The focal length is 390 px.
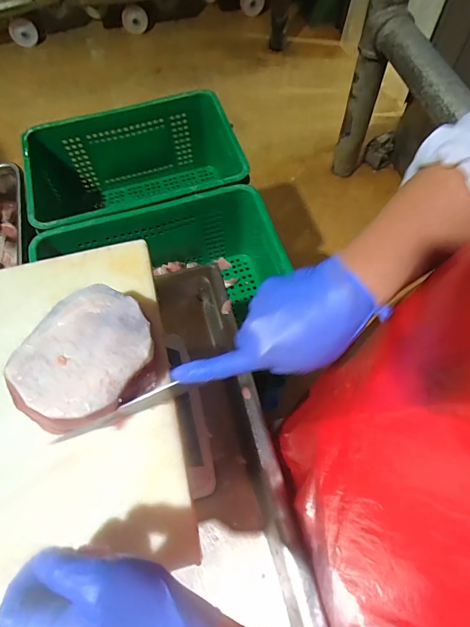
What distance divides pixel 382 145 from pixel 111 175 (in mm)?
1395

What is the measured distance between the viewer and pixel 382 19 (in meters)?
1.346

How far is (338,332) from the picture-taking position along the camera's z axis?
319mm

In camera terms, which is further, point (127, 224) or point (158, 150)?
point (158, 150)

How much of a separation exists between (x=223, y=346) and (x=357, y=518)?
14.72 inches

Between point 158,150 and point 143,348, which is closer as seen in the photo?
point 143,348

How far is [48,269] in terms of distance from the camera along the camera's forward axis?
489mm

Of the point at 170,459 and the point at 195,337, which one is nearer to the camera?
the point at 170,459

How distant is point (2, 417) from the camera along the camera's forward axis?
1.307ft

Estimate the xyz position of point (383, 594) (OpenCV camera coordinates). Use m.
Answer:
(0.095, 0.180, 0.248)

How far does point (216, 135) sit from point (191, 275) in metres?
0.662

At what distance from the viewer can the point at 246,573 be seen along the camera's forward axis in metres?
0.498

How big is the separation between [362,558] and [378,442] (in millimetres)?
88

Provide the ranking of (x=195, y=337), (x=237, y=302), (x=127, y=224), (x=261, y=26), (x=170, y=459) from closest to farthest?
(x=170, y=459), (x=195, y=337), (x=127, y=224), (x=237, y=302), (x=261, y=26)

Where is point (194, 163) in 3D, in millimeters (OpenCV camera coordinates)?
(-127, -473, 1223)

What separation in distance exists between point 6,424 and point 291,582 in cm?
38.0

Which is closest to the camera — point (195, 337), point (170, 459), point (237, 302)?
point (170, 459)

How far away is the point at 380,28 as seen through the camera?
4.447 ft

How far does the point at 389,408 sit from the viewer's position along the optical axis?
0.840 ft

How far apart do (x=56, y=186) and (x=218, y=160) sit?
1.595ft

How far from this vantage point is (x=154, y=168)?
1210mm

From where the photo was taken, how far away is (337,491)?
12.44 inches

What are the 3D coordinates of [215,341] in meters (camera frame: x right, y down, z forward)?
(-0.033, 0.046, 0.631)
